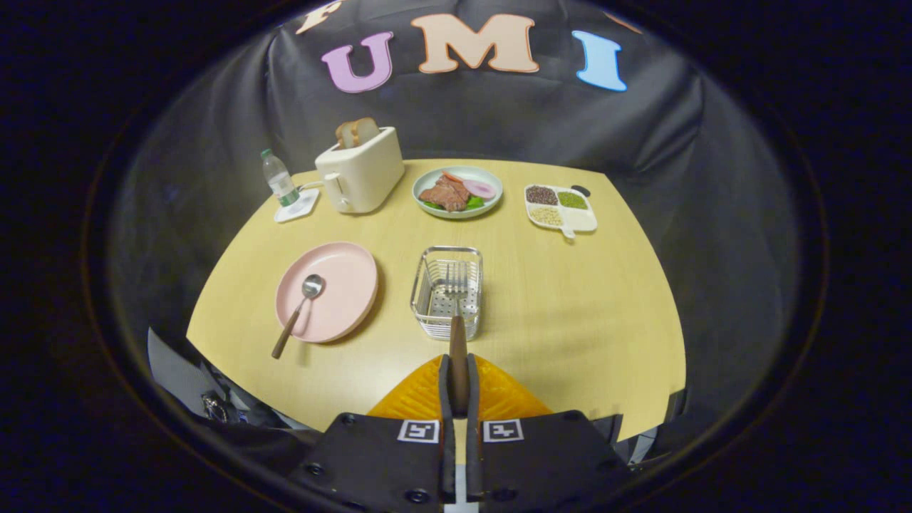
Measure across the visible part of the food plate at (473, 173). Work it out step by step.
Physical span: about 21.4 cm
Edge pixels: (412, 192), (502, 192)
Apparent span = 502 - 412 = 90 px
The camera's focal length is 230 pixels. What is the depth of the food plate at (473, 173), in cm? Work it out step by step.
Distance = focal length * physical span / apparent span = 230 * 21.4 / 90 = 54.7 cm
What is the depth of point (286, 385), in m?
0.26
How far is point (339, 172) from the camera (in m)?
0.39
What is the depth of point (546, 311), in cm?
34.2
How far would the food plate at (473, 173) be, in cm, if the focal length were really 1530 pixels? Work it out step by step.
Distance = focal length * physical span / apparent span = 1530 * 21.4 / 90 = 363.8 cm
